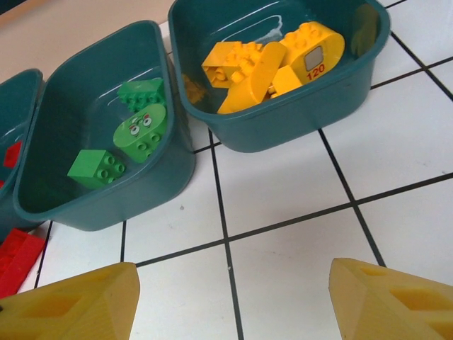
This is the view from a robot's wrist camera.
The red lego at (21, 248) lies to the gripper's left.
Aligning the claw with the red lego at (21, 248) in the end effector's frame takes 20 cm left and 11 cm down.
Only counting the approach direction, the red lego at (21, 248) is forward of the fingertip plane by 14 cm.
